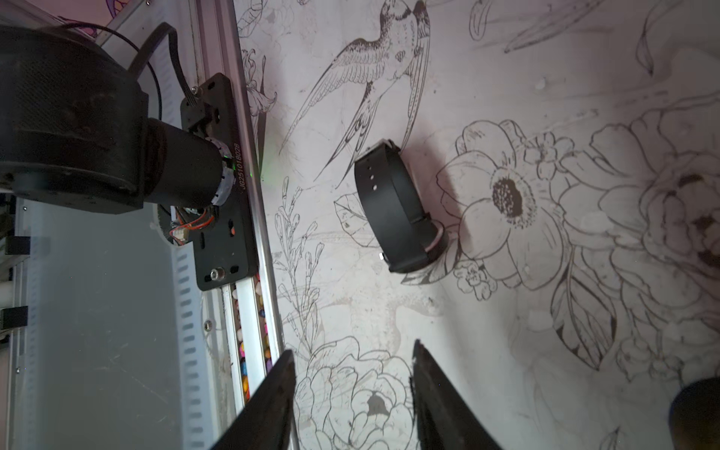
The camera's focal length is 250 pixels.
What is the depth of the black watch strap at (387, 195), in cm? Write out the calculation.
Actual size ≈ 6.6 cm
Edges: (365, 154), (425, 266)
Size in pixels = √((425 - 365)² + (266 - 154)²) = 127 px
Distance from the camera = focal length × actual size / size in pixels = 250 × 6.6 / 127 = 13.0 cm
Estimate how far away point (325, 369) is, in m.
0.19
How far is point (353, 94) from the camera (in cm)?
20.5
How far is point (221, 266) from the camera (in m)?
0.23
